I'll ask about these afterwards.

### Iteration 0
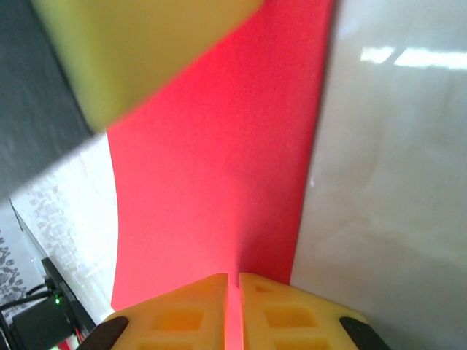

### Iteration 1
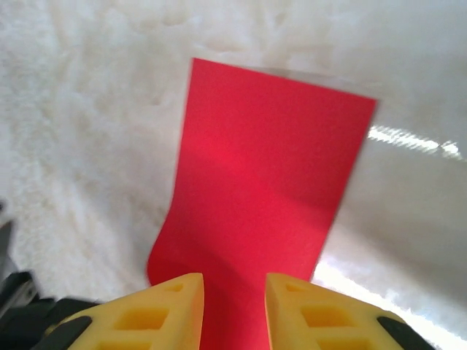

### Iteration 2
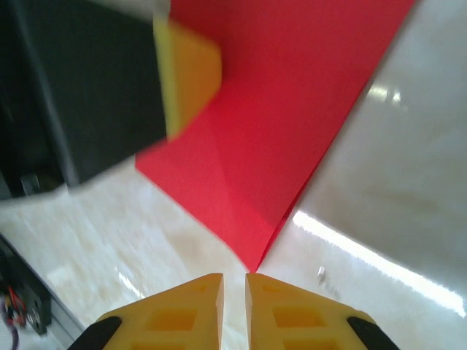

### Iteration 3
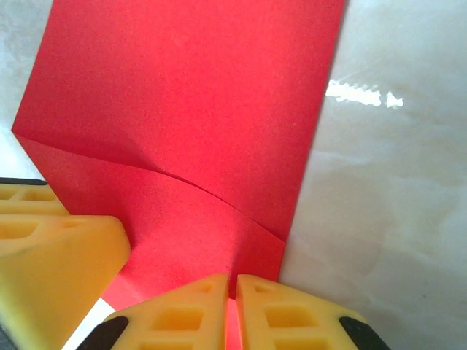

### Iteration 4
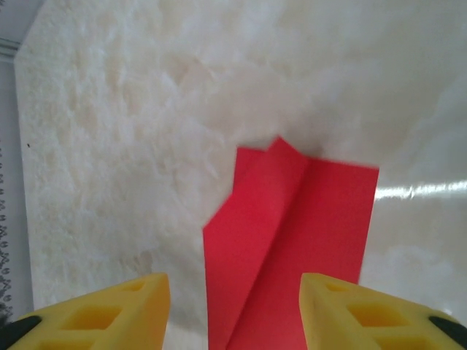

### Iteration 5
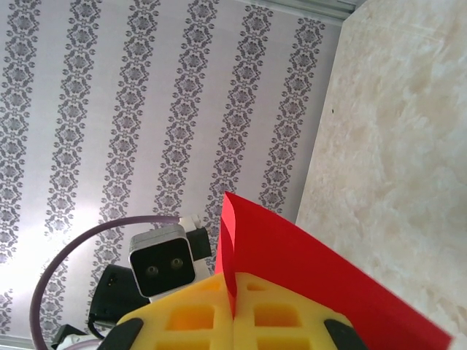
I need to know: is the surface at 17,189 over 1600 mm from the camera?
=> no
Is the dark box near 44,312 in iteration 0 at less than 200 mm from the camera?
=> no
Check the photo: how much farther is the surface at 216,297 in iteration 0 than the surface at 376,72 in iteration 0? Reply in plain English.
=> The surface at 216,297 in iteration 0 sits 25 mm further back.
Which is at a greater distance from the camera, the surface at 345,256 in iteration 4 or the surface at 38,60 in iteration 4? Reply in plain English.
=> The surface at 38,60 in iteration 4 is further.
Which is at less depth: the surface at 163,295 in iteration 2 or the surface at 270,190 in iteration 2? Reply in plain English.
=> The surface at 163,295 in iteration 2 is closest.
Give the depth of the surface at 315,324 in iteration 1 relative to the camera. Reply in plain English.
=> Roughly 71 mm.
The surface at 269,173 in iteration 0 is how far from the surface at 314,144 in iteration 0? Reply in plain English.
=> Straight line: 16 mm.
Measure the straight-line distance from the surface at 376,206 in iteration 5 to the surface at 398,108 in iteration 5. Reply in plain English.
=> Just about 133 mm.
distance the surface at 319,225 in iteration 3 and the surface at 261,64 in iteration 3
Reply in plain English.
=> That's roughly 41 mm.
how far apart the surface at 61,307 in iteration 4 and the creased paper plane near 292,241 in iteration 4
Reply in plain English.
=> Around 130 mm.
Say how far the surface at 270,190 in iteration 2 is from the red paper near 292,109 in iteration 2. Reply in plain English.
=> Somewhere around 34 mm.
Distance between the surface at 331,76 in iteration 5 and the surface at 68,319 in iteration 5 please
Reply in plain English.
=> 941 mm
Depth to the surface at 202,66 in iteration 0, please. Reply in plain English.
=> 75 mm or so.
